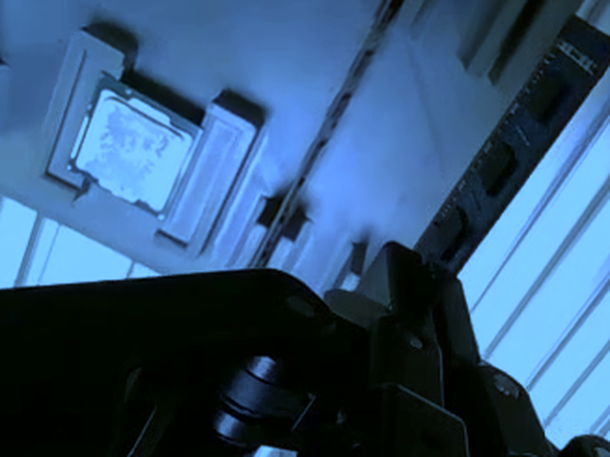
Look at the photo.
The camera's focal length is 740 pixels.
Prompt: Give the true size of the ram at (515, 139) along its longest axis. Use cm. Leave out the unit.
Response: 5.3

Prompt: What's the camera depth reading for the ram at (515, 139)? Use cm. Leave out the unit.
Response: 14.0

